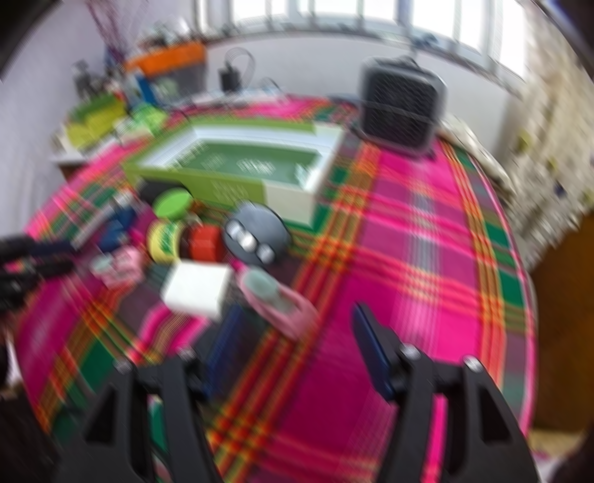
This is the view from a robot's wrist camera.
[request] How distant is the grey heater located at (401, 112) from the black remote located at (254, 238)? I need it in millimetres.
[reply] They're about 245 mm apart.
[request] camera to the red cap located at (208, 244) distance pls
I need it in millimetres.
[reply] Depth: 139 mm.
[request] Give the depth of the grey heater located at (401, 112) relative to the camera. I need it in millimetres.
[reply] Close to 228 mm.
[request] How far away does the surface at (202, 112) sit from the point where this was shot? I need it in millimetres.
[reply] I'd say 444 mm.
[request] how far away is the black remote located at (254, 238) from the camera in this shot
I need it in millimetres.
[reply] Somewhere near 146 mm.
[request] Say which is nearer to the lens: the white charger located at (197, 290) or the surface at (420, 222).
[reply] The white charger located at (197, 290).
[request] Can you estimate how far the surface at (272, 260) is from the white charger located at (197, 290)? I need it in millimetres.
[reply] The distance is about 54 mm.
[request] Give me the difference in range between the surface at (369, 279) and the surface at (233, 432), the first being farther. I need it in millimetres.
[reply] The surface at (369, 279) sits 62 mm further back.
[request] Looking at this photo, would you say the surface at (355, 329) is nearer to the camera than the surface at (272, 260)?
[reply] yep
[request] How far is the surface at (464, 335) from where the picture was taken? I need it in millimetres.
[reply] Approximately 118 mm.
